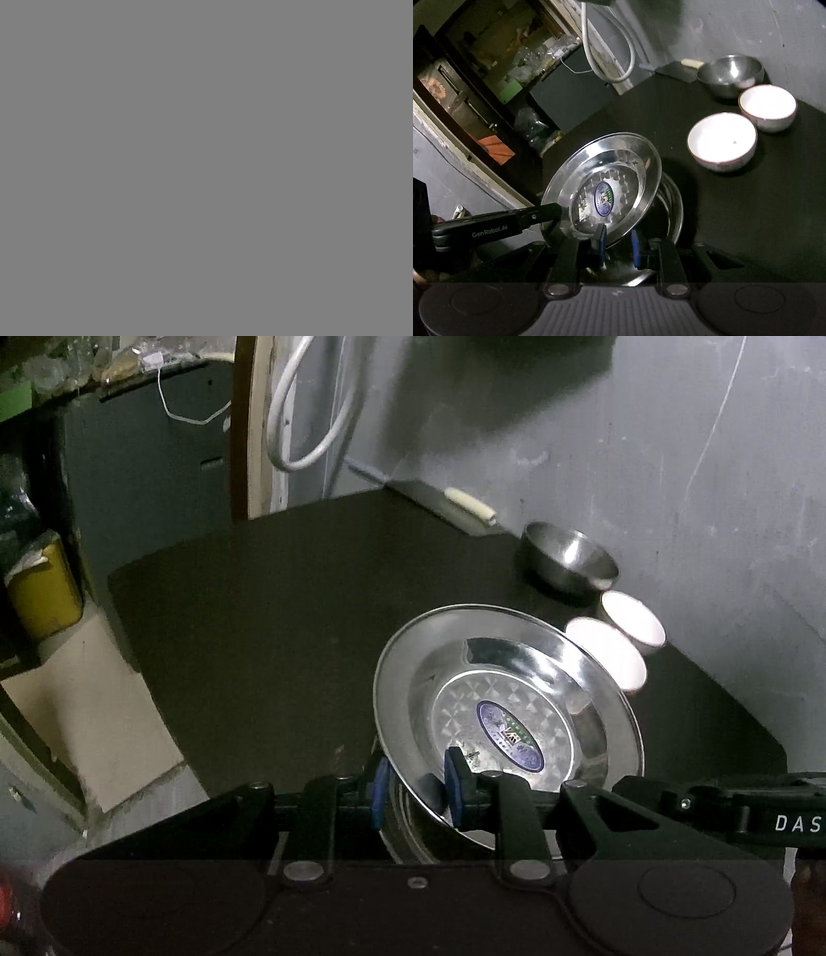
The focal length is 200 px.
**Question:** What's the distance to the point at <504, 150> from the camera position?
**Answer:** 1.494 metres

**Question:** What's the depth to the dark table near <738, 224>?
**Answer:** 0.173 metres

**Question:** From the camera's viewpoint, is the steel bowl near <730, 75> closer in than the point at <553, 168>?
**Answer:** yes

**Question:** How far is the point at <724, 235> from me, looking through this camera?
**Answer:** 0.174 metres

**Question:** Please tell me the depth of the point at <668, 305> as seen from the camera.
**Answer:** 0.044 metres

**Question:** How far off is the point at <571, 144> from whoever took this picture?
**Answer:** 0.502 metres

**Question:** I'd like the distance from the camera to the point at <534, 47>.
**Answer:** 1.555 metres

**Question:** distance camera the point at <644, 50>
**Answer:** 0.657 metres

